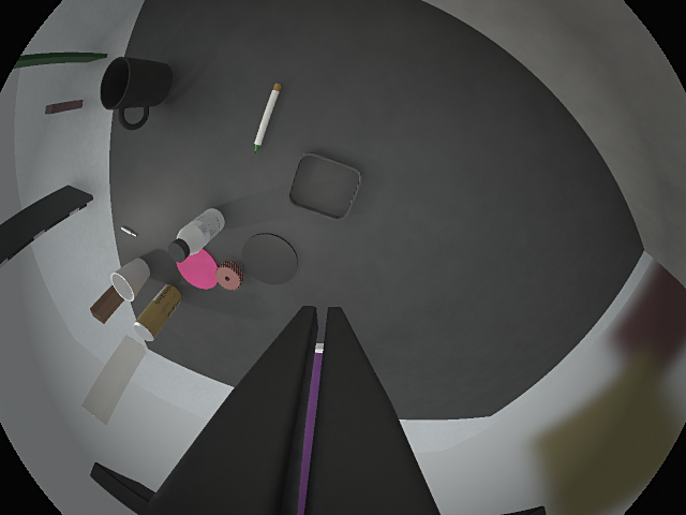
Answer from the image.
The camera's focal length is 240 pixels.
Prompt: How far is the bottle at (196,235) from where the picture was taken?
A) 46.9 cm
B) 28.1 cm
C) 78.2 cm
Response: B) 28.1 cm

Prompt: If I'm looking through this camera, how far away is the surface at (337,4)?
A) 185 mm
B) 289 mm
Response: A) 185 mm

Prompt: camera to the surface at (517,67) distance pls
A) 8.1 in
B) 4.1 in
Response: A) 8.1 in

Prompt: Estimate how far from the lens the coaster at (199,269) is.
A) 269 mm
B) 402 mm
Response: B) 402 mm

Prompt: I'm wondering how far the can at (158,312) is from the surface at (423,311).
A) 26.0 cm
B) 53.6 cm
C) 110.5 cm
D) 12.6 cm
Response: B) 53.6 cm

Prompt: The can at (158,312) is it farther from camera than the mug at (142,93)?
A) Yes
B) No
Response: A) Yes

